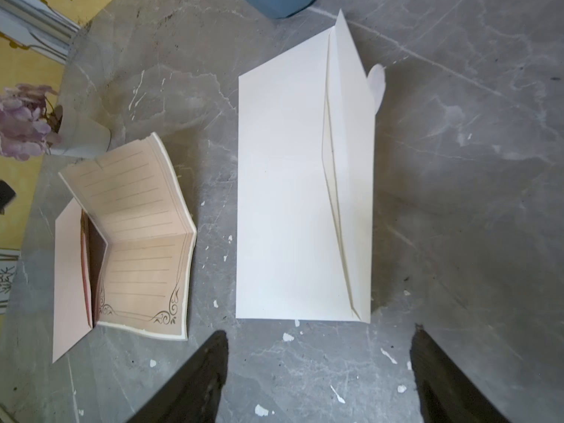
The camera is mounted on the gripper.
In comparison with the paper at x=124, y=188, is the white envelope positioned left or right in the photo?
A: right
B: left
A
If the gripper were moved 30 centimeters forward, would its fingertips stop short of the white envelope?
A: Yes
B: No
B
